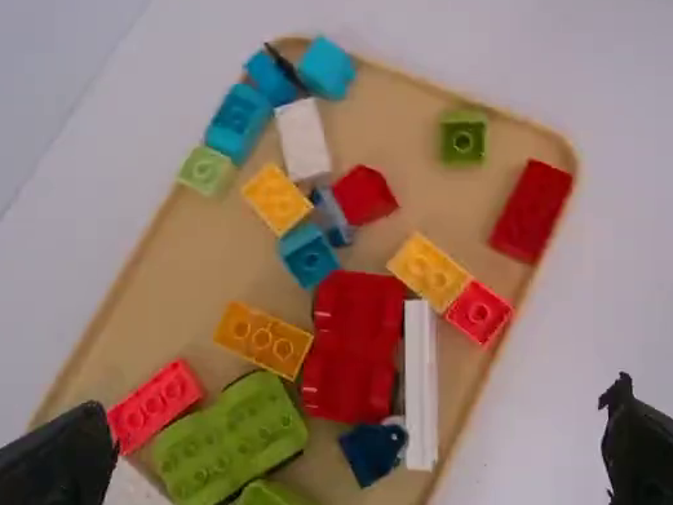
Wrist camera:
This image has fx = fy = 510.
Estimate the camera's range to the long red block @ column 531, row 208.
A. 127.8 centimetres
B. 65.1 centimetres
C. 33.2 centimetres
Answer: C. 33.2 centimetres
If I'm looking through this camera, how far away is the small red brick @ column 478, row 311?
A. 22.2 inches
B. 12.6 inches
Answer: B. 12.6 inches
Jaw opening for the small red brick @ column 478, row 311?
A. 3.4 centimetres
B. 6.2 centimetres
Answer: A. 3.4 centimetres
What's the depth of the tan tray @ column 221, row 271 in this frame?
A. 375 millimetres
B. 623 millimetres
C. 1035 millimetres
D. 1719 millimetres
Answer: A. 375 millimetres
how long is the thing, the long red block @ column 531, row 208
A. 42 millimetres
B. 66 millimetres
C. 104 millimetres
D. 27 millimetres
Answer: B. 66 millimetres
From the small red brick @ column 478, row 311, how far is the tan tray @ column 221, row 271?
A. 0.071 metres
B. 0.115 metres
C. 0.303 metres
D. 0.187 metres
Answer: D. 0.187 metres
